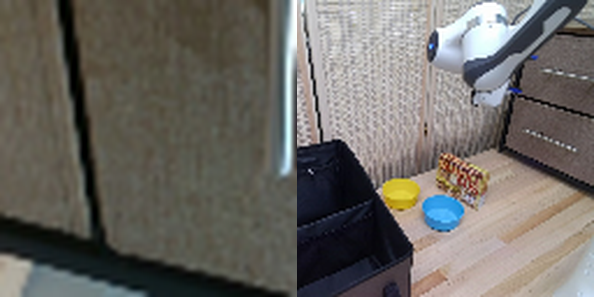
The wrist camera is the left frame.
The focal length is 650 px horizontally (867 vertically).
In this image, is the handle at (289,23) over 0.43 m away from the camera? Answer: No.
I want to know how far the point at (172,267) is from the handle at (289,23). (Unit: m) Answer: I'd say 0.143 m.
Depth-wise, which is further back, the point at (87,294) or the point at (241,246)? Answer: Farther: the point at (87,294)
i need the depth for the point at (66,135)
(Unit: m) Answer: That's 0.319 m.
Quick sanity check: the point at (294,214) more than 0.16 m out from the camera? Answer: Yes.
